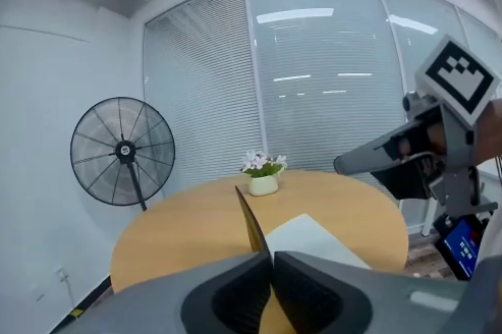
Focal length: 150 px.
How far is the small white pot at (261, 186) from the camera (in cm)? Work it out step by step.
Actual size ≈ 12.0 cm
Edge pixels: (248, 186), (277, 186)
Apparent size = 277 - 248 = 29 px
Depth = focal length × actual size / apparent size = 150 × 12.0 / 29 = 62.1 cm
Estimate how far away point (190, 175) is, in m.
1.266
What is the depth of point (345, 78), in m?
0.918
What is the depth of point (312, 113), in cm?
101.7
